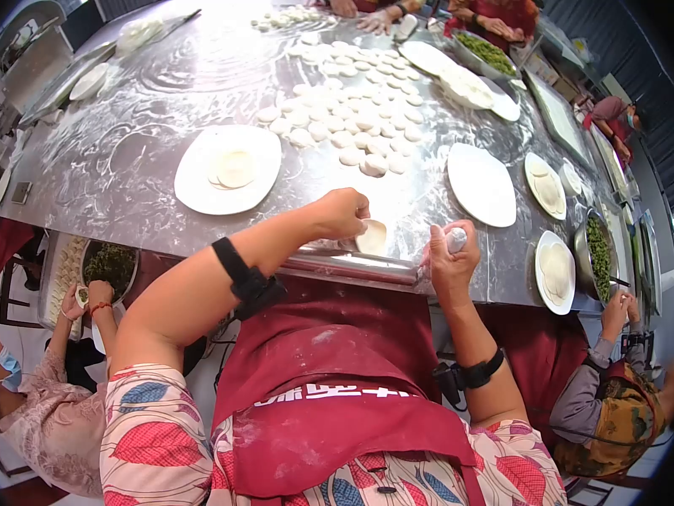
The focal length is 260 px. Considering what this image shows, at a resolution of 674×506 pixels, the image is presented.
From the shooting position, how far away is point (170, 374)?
0.542 ft

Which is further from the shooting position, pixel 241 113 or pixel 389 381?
pixel 241 113

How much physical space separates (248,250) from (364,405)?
0.660 feet

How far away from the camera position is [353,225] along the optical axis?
0.329 metres

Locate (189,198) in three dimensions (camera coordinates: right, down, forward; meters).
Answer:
(-0.241, -0.091, 0.366)

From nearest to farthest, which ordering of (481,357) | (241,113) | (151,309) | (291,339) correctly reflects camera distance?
(151,309)
(481,357)
(291,339)
(241,113)

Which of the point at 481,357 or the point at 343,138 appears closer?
the point at 481,357

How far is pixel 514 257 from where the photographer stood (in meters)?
0.445

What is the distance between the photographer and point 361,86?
19.25 inches

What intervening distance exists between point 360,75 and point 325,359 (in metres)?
0.595

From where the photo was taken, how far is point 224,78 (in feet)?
1.493

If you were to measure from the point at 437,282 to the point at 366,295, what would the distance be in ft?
0.509

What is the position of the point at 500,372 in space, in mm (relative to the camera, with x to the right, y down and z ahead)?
(245, 173, 293)

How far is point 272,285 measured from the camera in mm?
302

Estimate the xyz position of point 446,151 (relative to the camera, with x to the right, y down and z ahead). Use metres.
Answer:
(0.229, -0.212, 0.474)

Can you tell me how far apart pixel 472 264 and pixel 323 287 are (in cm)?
24.4

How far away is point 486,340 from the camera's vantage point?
305 mm

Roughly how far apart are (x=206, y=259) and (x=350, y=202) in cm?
18.3

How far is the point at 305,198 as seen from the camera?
40.8 centimetres

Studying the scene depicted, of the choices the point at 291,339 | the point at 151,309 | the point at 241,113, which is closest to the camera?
the point at 151,309

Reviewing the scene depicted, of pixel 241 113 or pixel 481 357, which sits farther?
pixel 241 113

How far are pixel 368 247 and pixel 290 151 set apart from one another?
0.216m

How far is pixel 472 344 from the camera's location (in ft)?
1.006
